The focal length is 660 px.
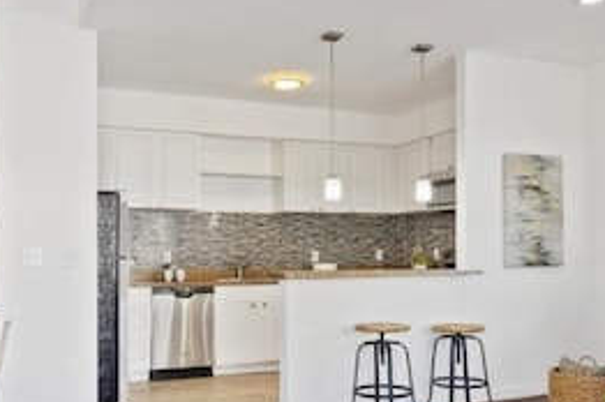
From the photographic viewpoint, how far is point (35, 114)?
4.23 m

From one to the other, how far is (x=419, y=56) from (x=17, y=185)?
323 cm

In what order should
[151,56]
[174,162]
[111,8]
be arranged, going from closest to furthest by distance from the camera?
1. [111,8]
2. [151,56]
3. [174,162]

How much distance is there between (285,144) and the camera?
7099 mm

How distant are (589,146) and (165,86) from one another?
380cm

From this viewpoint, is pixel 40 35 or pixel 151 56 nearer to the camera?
pixel 40 35

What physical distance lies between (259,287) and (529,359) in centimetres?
254

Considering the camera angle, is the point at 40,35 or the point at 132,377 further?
the point at 132,377

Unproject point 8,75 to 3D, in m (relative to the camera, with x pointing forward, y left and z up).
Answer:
(4.19, 1.90, 0.80)

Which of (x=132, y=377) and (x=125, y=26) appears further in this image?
(x=132, y=377)

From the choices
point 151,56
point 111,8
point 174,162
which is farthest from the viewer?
point 174,162

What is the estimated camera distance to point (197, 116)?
6693 mm

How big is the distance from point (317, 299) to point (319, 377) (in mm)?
547

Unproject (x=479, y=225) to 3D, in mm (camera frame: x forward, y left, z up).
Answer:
(5210, -1362, -211)

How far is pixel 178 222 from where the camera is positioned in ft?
22.8

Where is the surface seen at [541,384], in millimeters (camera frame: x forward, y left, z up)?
(5343, -1926, -1509)

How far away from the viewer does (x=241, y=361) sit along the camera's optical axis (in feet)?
20.6

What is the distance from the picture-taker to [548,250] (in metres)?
5.46

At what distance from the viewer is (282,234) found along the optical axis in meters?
7.39

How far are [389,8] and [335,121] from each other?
3.03m

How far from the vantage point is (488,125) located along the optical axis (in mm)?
5334

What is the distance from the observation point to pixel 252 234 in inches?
286

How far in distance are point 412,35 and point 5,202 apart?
3.04 metres
